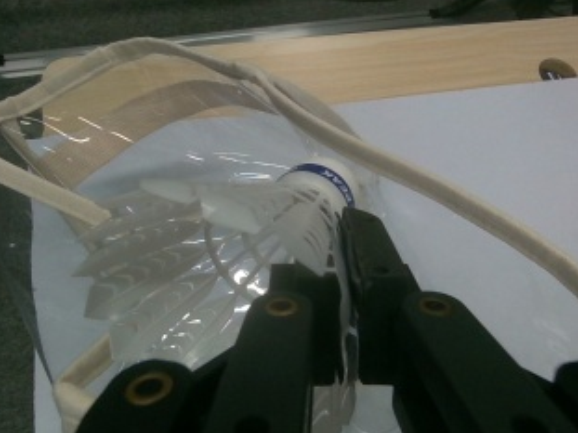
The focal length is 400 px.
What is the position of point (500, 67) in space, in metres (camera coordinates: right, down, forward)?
(0.242, -0.169, 0.453)

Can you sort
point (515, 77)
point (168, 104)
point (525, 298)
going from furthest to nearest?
point (515, 77)
point (525, 298)
point (168, 104)

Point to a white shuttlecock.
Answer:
[274, 212]

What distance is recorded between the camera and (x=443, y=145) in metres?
0.380

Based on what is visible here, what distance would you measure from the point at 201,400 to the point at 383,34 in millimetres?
463

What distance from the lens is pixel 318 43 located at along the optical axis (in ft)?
1.407

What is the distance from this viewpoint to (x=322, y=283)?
86 mm

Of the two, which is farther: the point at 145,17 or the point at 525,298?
the point at 145,17

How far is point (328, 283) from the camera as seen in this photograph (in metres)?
0.086

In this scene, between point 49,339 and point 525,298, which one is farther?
point 525,298

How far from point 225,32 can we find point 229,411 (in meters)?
1.319

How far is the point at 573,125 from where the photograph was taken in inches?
16.11

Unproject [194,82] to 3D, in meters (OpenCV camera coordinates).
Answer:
(-0.059, -0.083, 0.251)

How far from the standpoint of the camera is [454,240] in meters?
0.347

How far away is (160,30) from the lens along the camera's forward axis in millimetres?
1194

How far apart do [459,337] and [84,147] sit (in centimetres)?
24.8

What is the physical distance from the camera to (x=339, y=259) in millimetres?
97
